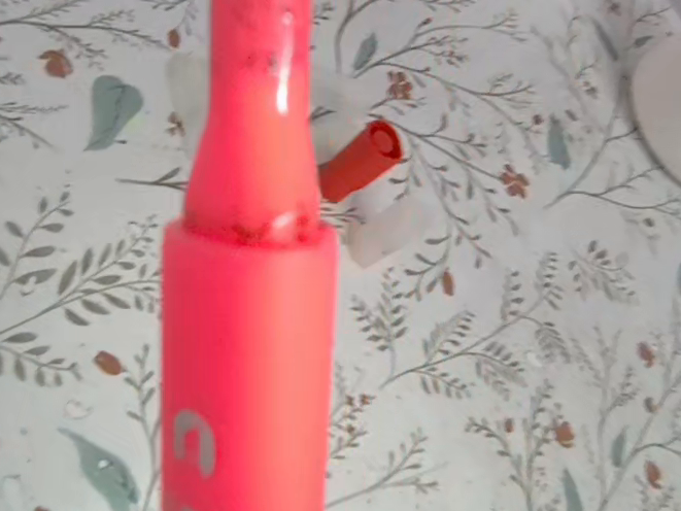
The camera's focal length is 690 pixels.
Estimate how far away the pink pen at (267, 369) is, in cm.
5.7
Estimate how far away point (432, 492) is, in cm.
26.4
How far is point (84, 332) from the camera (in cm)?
22.5
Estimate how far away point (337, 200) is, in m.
0.29
